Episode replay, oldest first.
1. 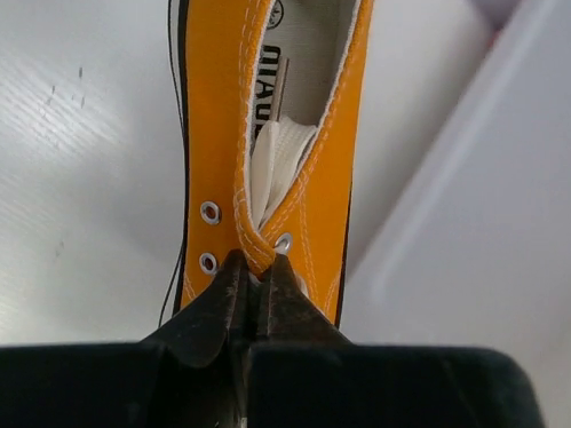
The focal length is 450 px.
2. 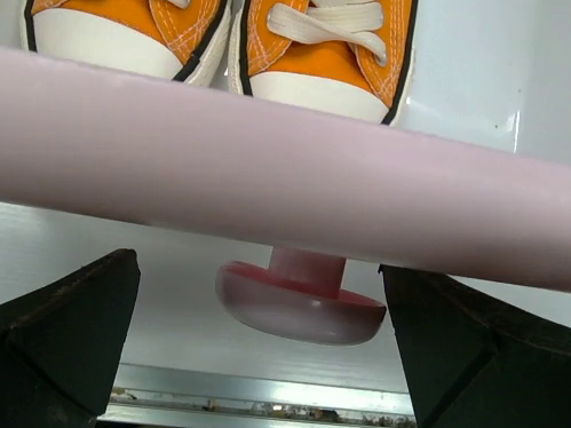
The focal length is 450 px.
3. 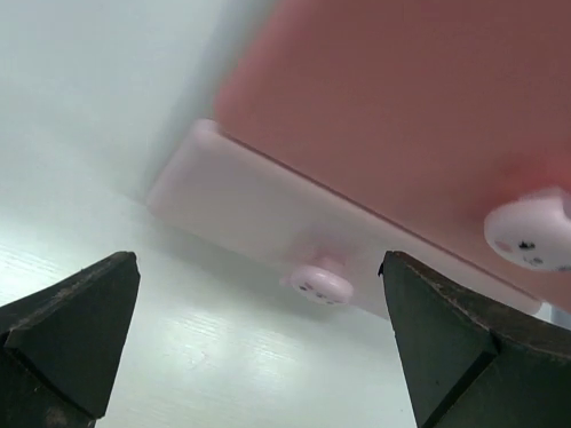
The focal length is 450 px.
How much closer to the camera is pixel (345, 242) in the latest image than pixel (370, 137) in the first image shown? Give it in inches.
3.6in.
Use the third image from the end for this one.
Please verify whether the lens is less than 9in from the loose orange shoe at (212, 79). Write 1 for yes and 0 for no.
1
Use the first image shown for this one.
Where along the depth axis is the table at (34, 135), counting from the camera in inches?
~12.2in.
